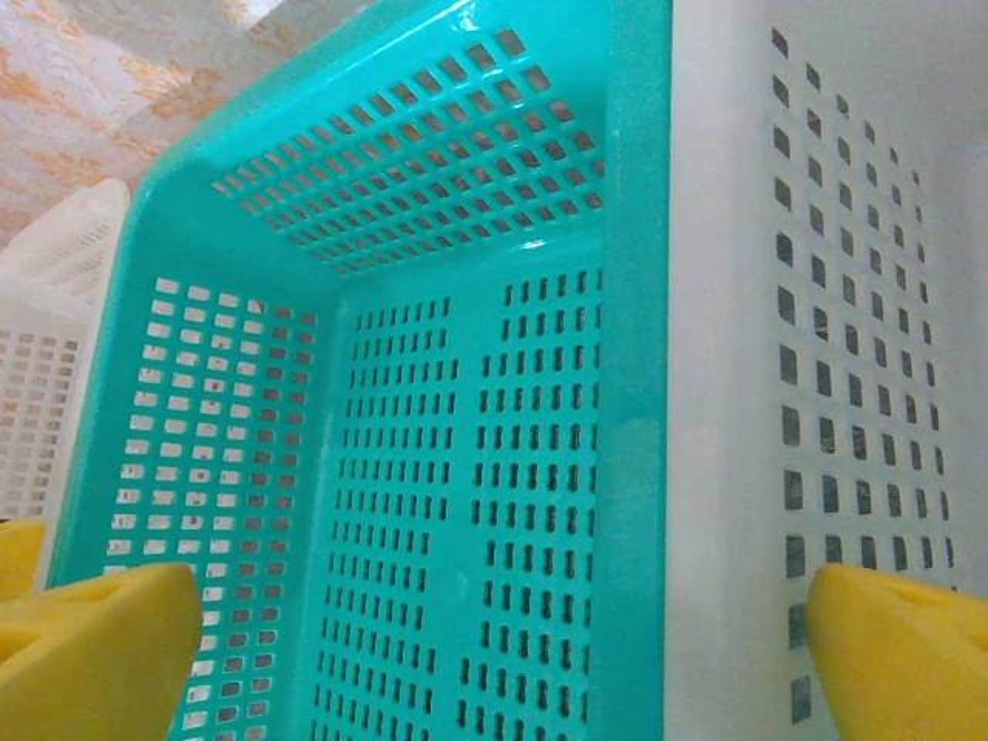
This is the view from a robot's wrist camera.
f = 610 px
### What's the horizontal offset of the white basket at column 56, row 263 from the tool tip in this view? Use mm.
left 294 millimetres

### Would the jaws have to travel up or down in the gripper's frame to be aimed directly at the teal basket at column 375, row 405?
down

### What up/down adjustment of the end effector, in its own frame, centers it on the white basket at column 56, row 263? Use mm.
down 40 millimetres

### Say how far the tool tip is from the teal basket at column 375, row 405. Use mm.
211 millimetres

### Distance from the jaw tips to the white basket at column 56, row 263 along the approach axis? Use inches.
12.5 inches

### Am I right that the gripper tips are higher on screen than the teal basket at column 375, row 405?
no

